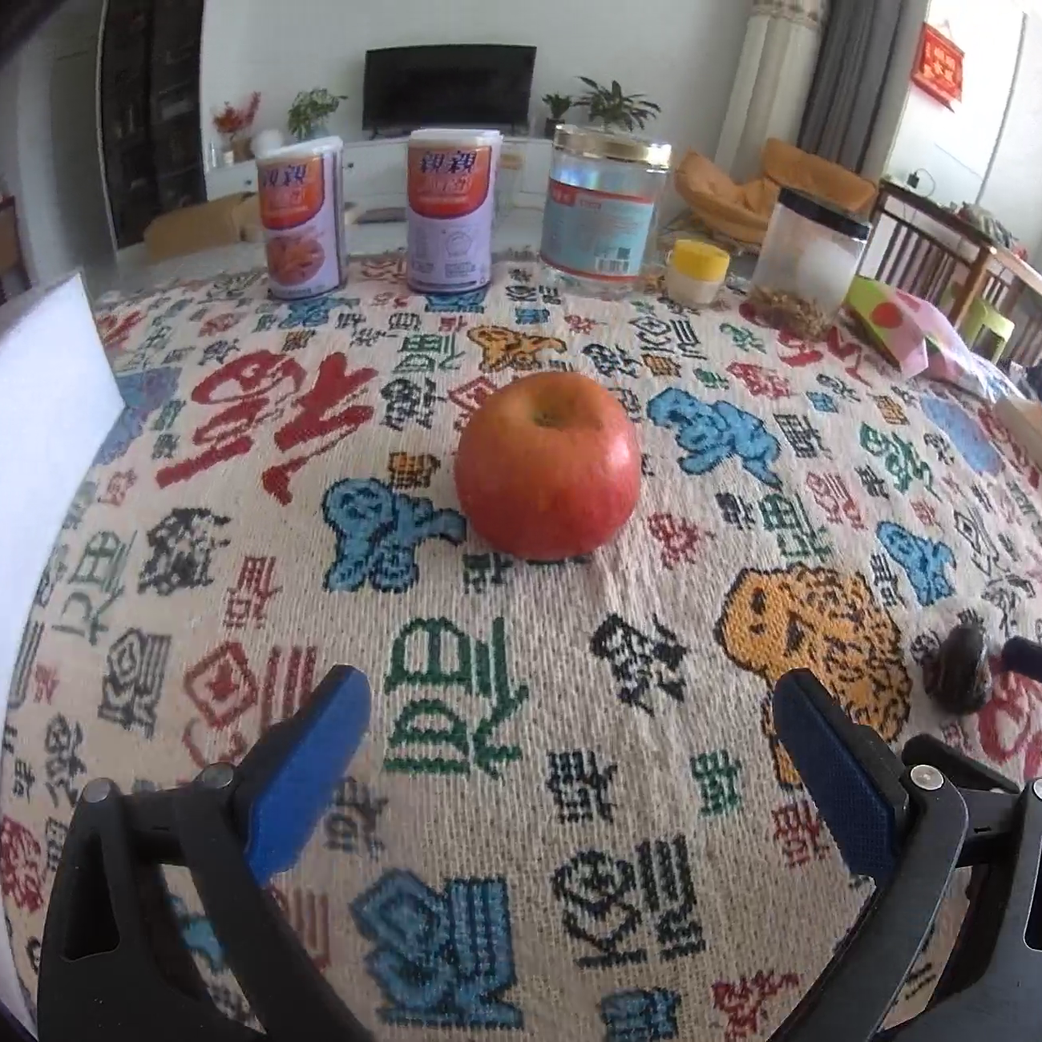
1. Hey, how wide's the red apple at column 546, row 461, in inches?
Around 2.4 inches, I'd say.
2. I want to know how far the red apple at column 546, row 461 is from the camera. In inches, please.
The red apple at column 546, row 461 sits about 5.8 inches away.
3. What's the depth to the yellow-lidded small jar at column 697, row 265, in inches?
Roughly 13.0 inches from the viewpoint.
